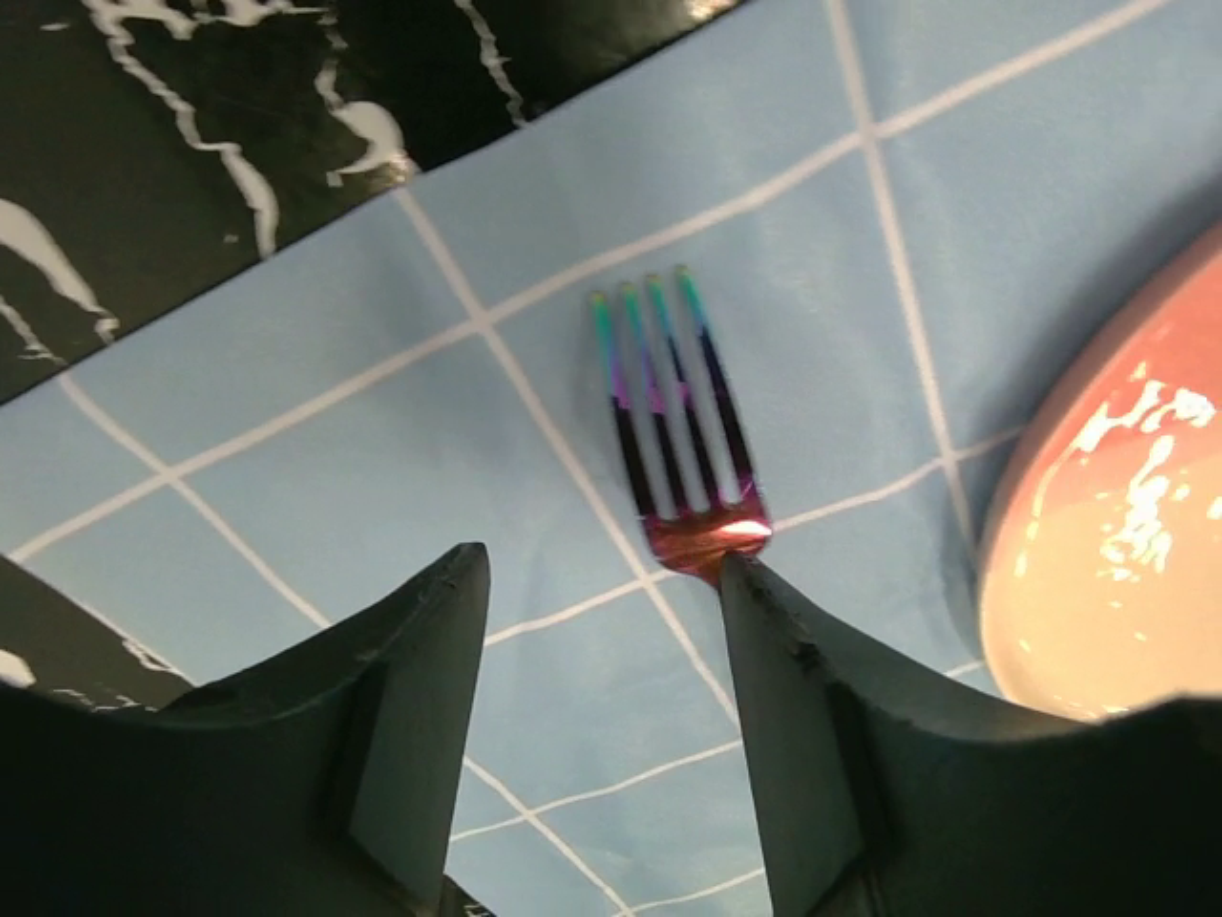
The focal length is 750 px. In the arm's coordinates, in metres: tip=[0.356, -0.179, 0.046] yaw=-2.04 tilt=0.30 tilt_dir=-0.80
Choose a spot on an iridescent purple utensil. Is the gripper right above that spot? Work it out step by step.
Iridescent purple utensil: at (697, 516)
Spot straight below the gripper: (592, 473)
Offset right in the picture ≈ 0.021 m
Offset up in the picture ≈ 0.003 m
Picture right, in the arm's axes = (cos(yaw), sin(yaw)) = (cos(-2.04), sin(-2.04)) = (-0.452, -0.892)
Picture up, in the arm's axes = (-sin(yaw), cos(yaw)) = (0.892, -0.452)
Move = offset right * picture right + offset up * picture up = 0.021 * (-0.452, -0.892) + 0.003 * (0.892, -0.452) = (-0.007, -0.020) m
Target = tip + move = (0.356, -0.179) + (-0.007, -0.020) = (0.349, -0.199) m
Length of the move = sqrt((-0.007)^2 + (-0.020)^2) = 0.021 m
Lined up (within 0.02 m)? 0.021 >= 0.02, so no
